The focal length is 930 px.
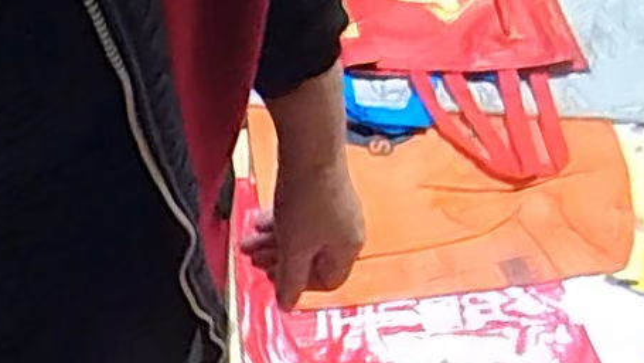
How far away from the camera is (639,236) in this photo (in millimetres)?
1129

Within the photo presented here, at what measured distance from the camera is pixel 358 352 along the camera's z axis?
3.253ft

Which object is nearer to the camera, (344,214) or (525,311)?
(344,214)

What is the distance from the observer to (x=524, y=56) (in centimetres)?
127.6

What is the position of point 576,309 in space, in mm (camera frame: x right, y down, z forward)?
(279, 141, 1060)

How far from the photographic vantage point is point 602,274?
3.607 feet

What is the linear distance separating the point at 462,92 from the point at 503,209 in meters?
0.185

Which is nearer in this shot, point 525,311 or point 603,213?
point 525,311

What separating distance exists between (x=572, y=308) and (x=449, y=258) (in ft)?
0.468

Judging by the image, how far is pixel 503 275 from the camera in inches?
41.82

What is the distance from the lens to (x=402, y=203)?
3.731 ft

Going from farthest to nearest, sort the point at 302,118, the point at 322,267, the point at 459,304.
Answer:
the point at 459,304 → the point at 322,267 → the point at 302,118

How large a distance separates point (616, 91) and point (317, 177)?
844mm

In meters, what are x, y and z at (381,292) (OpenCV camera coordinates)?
(0.065, 0.124, 1.052)

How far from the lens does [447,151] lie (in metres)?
1.188

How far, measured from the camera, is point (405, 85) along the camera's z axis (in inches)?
48.40

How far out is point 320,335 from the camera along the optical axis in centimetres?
99.8

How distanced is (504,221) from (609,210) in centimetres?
13.1

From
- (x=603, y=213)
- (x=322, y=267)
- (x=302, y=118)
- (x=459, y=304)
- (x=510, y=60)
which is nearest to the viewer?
(x=302, y=118)

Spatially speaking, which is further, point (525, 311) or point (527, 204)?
point (527, 204)

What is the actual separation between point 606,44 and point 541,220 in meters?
0.350

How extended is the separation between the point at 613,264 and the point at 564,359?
14.8 cm

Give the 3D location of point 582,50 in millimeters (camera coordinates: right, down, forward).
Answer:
(363, -184, 1336)
